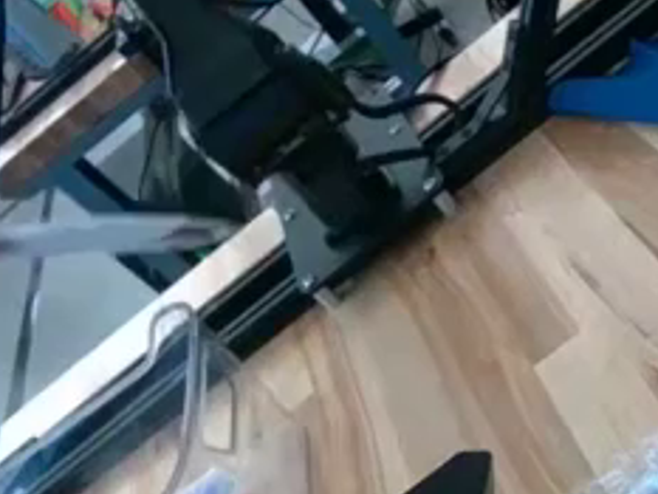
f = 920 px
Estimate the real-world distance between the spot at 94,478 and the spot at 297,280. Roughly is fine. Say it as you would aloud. twenty-two centimetres
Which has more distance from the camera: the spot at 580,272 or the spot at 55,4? the spot at 55,4
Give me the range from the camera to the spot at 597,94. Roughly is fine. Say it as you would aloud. sixty-three centimetres
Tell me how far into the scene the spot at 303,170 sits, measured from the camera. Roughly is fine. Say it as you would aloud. sixty-six centimetres
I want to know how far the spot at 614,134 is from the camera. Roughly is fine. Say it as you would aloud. sixty centimetres
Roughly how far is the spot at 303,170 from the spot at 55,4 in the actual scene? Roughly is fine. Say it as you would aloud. one hundred fifty-four centimetres
